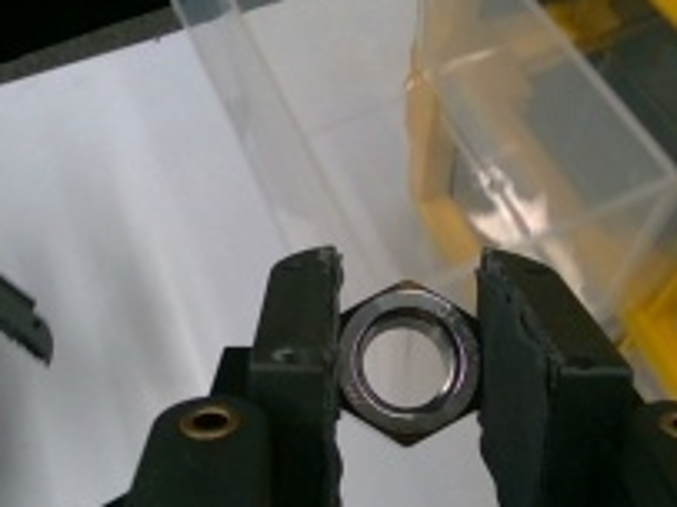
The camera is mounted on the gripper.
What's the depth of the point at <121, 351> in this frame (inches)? 13.6 inches
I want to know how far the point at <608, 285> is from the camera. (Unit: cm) 18.5 centimetres
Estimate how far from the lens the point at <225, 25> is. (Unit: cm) 18.3 centimetres
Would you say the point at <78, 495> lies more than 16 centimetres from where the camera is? yes
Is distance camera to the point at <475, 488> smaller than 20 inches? yes
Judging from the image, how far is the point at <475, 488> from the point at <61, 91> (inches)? 12.5 inches
